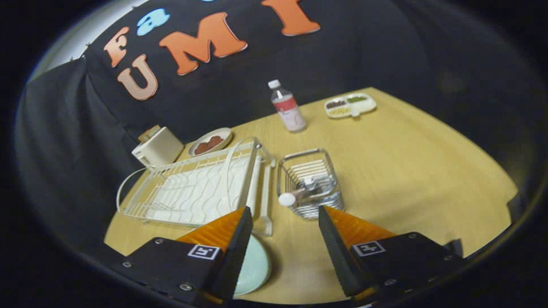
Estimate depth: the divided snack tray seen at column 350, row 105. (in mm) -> 491
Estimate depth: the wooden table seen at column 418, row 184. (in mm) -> 236
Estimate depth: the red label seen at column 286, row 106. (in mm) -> 455
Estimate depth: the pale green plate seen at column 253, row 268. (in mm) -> 222
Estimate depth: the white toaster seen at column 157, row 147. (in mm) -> 624
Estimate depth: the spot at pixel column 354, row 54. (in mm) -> 534
